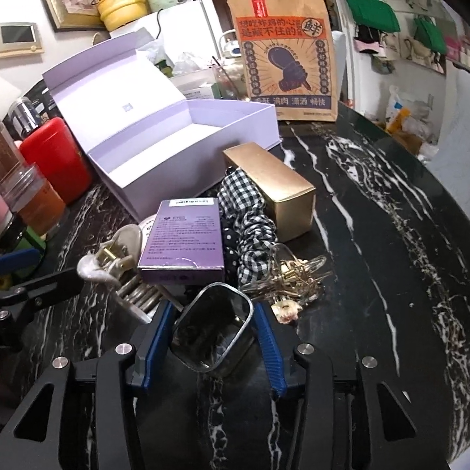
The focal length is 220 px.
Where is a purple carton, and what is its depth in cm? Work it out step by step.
Position in the image: (182, 252)
Edge pixels: (147, 241), (221, 241)
Span in the image = 221 - 147 = 74 px
True span ≈ 4.9 cm
Distance = focal length × true span / span in the image = 220 × 4.9 / 74 = 14.6 cm
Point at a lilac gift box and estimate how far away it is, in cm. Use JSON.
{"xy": [152, 144], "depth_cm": 38.3}
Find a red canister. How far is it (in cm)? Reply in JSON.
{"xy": [51, 147], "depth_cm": 26.5}
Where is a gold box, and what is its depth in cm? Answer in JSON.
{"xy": [290, 198], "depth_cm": 14.3}
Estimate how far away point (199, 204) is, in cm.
18.3
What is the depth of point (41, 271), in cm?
24.4
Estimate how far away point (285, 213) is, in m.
0.151
